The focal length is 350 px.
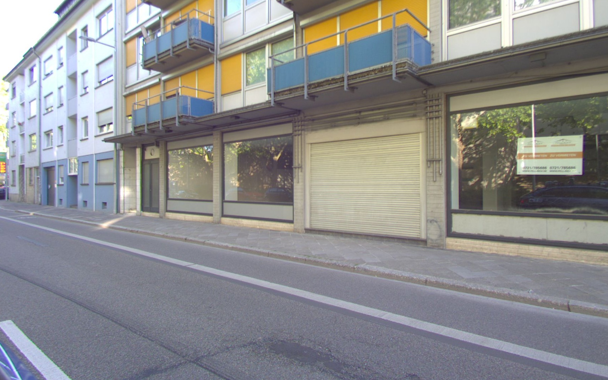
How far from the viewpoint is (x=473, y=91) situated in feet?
25.0

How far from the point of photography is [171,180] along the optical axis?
15710mm

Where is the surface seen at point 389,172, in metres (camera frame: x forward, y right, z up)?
(8.86, 2.11, 0.43)

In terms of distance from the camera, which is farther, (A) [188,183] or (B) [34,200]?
(B) [34,200]

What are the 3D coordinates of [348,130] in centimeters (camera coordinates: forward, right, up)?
(954, 119, 157)

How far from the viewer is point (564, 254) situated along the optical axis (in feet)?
22.1

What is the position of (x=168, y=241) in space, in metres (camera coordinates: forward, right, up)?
(10.38, -4.04, -1.49)

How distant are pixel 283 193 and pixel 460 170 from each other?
1398 centimetres

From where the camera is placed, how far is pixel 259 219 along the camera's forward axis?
38.6ft

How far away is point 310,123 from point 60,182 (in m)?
23.5

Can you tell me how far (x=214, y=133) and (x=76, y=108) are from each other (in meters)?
15.5

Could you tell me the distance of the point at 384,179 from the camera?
29.4ft

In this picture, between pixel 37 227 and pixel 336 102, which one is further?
pixel 37 227

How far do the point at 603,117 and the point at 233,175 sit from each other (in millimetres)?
10893

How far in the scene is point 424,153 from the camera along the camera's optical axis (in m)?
8.29

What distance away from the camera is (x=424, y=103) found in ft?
27.2

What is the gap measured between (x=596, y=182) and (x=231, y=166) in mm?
16933

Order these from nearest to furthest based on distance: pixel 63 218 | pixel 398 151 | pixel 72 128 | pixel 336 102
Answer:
1. pixel 398 151
2. pixel 336 102
3. pixel 63 218
4. pixel 72 128

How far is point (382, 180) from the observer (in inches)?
354

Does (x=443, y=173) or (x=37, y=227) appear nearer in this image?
(x=443, y=173)

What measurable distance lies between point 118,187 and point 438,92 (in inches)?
652

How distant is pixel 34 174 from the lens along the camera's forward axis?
1154 inches

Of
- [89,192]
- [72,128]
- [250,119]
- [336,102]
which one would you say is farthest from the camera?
[72,128]
